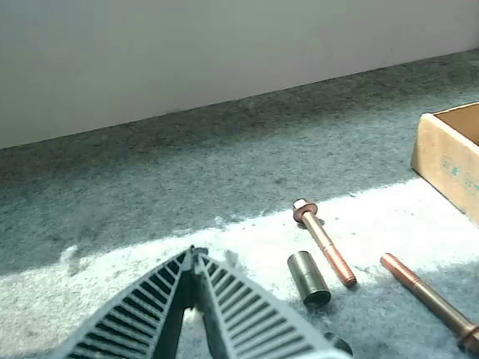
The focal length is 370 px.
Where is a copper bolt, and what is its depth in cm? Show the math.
Pixel: (305, 211)
Endpoints: (298, 200), (345, 285)
Span in pixels = √((345 − 298)² + (285 − 200)²) = 97 px
Real span ≈ 7.2 cm
Distance = focal length × real span / span in pixels = 370 × 7.2 / 97 = 27.5 cm
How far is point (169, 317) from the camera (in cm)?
10.2
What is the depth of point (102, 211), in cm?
33.1
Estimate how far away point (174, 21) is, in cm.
39.5
